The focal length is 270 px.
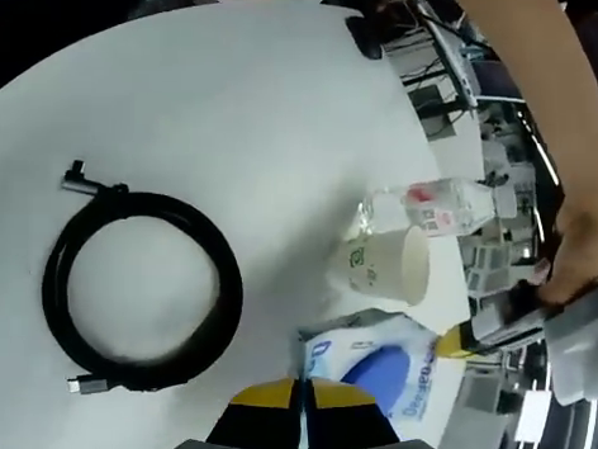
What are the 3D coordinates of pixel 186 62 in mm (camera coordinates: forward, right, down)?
(174, -88, -133)

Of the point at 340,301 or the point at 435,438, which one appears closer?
the point at 340,301

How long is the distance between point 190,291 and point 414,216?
21.2cm

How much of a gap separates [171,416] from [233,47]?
1.006 ft

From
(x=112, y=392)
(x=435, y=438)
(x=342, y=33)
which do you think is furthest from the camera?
(x=435, y=438)

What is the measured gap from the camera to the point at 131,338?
0.127m

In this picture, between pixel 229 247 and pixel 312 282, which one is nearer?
pixel 229 247

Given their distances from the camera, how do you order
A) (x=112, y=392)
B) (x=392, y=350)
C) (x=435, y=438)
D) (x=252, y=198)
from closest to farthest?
1. (x=112, y=392)
2. (x=392, y=350)
3. (x=252, y=198)
4. (x=435, y=438)

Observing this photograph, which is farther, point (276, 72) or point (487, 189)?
point (276, 72)

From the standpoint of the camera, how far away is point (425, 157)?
53.7 centimetres

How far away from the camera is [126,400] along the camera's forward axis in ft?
0.373

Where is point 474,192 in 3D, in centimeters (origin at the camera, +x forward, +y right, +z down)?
(21.9, 16.8, -3.7)

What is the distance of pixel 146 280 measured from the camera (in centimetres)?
14.1

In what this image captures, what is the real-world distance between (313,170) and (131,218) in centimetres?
17.5

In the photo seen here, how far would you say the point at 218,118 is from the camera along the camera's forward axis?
0.629 feet

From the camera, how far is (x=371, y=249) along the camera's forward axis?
0.736 feet

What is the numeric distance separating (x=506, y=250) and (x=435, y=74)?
2564 millimetres

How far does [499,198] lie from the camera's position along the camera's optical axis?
20.4 cm

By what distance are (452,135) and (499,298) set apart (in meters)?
1.870

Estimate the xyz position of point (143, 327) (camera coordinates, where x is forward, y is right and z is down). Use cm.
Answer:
(13.5, -9.5, 6.0)

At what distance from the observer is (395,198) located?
0.269 metres

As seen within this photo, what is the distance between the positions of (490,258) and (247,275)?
337.7 cm

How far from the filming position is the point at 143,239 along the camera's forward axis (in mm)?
144
